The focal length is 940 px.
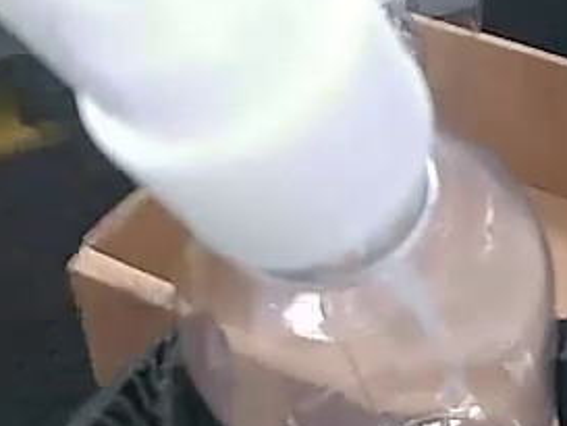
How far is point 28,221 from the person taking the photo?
0.303 m

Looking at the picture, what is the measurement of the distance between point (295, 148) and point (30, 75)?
0.279 feet

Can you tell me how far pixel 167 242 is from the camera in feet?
0.842

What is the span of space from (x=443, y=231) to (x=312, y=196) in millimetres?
26

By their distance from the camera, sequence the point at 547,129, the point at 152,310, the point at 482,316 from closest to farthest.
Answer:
the point at 482,316 → the point at 152,310 → the point at 547,129

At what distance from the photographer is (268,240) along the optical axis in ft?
0.286

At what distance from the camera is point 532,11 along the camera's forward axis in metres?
0.393

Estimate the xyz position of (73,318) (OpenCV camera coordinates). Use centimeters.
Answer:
(-5.8, 3.0, 27.5)

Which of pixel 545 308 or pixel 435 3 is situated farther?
pixel 435 3

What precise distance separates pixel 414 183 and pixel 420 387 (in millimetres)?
27

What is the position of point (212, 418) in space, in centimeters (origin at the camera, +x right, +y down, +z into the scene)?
(-0.9, 2.6, 12.1)

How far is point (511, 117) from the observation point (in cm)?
30.3

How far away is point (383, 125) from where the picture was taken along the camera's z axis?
85 mm

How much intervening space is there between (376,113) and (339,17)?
0.010m

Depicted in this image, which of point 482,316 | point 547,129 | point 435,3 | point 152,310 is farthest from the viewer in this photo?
point 547,129

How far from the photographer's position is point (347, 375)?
10.8cm

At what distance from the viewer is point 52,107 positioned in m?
0.153

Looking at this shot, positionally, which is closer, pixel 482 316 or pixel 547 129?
pixel 482 316

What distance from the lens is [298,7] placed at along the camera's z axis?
75 mm

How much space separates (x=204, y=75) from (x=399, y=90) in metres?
0.023

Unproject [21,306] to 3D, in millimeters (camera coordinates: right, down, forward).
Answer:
(-73, 26, 279)

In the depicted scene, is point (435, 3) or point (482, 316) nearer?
point (482, 316)
